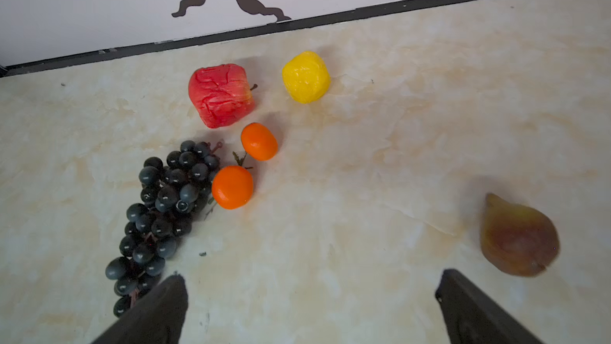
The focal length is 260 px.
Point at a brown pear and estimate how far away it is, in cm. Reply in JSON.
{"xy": [518, 238], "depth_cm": 18.8}
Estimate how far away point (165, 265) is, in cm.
28.7
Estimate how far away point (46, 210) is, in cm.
35.5
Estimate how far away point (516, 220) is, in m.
0.193
